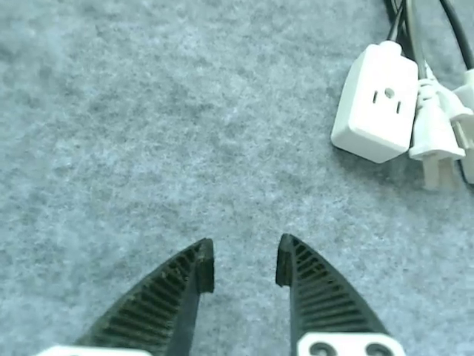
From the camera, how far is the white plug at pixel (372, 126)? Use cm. approximately 14.2 centimetres
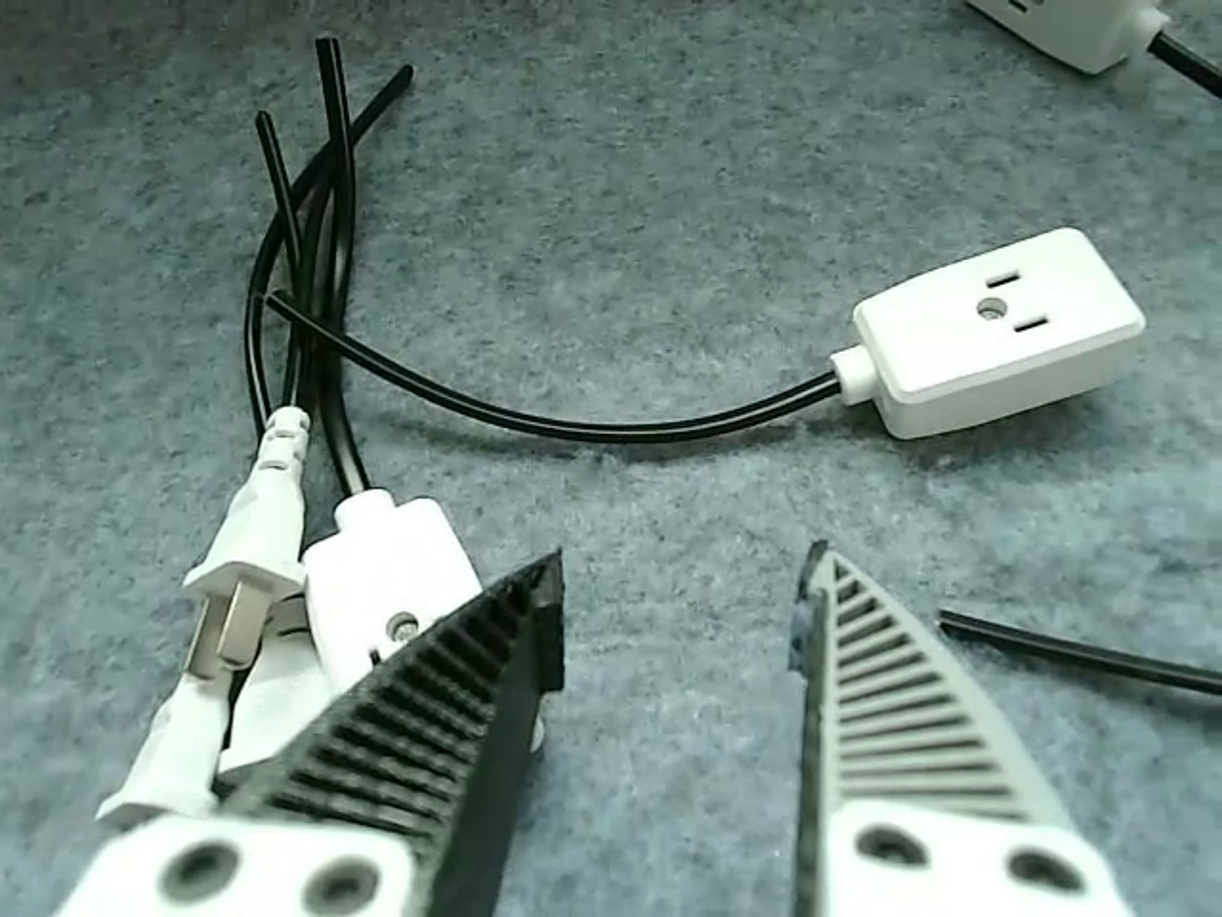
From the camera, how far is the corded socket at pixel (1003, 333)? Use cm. approximately 16.6 centimetres
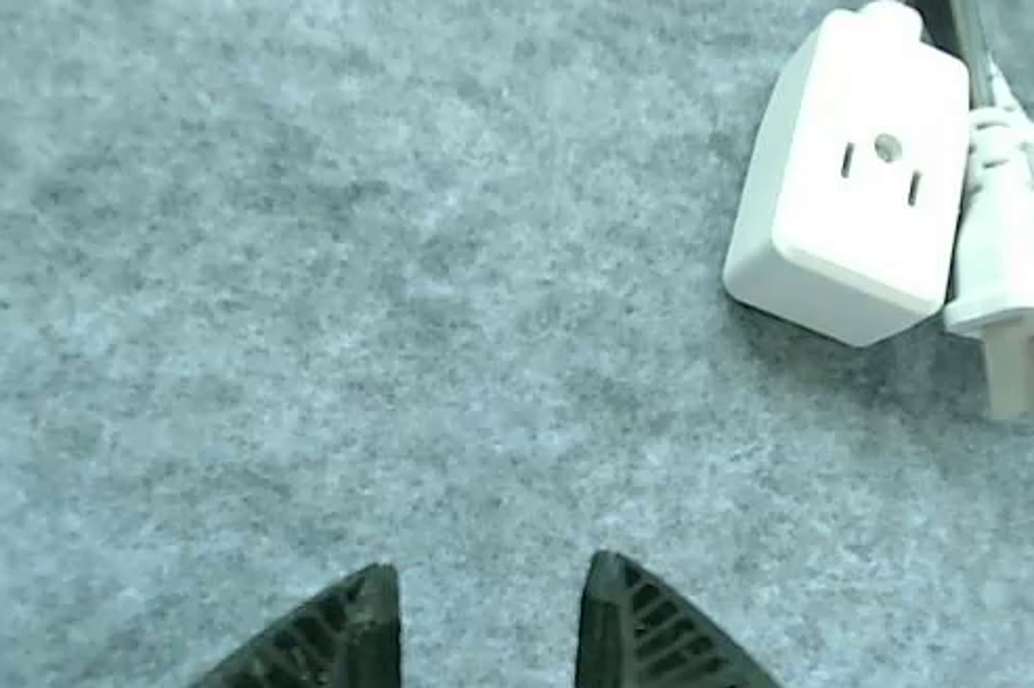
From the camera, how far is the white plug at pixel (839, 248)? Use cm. approximately 14.2 centimetres
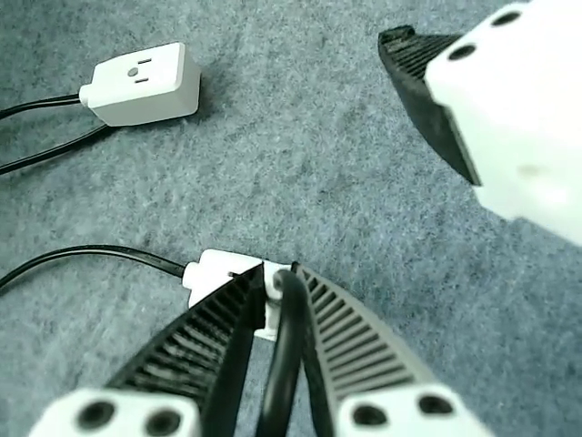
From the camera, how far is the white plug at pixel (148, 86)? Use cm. approximately 18.4 centimetres
